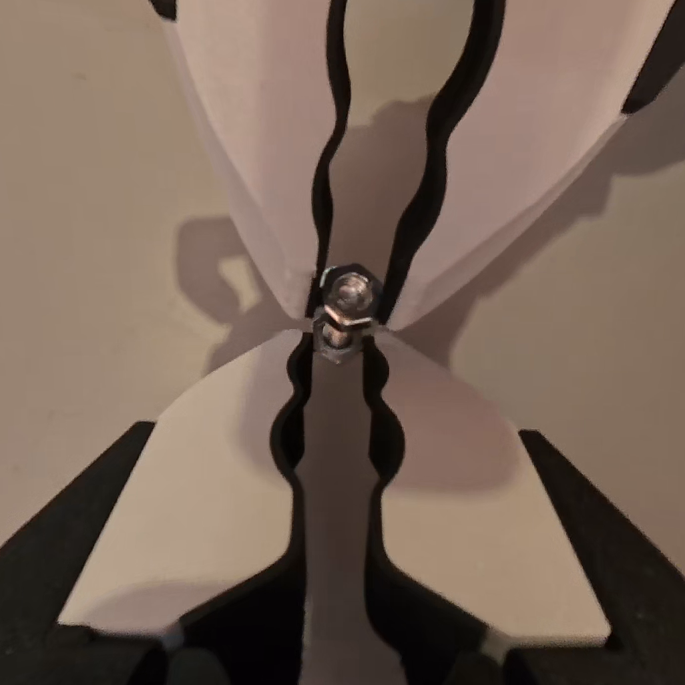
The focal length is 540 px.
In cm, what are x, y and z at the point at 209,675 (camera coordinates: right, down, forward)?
(-1.4, 3.6, 5.5)

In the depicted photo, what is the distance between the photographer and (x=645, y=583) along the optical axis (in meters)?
0.068

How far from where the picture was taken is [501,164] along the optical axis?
0.086 metres

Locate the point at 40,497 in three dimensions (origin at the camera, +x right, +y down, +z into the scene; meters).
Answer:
(-0.110, 0.057, 0.192)

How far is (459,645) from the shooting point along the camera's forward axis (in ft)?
0.210

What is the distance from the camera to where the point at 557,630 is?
6.1cm

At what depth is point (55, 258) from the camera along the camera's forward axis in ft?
0.715

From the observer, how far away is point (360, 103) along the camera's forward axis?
10.30 inches

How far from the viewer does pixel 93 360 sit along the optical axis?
20.9 cm

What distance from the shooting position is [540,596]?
6.5cm

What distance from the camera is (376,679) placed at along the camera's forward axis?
192 mm
